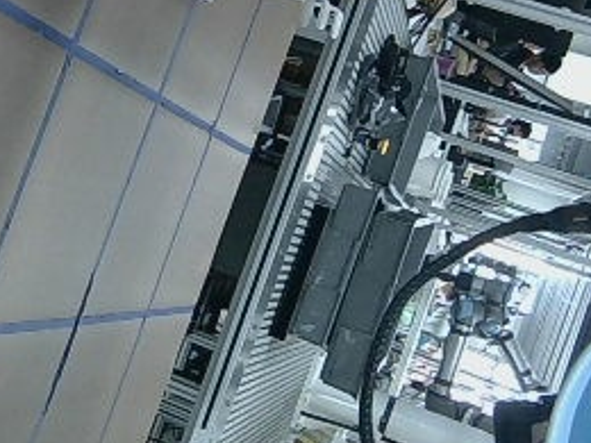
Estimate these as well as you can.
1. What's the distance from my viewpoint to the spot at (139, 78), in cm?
99.4 cm
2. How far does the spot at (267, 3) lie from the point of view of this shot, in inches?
52.2 in
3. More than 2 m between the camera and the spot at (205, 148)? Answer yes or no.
No
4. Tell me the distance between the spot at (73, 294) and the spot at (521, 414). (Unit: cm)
74.8 cm
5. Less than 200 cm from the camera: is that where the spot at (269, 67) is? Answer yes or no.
Yes
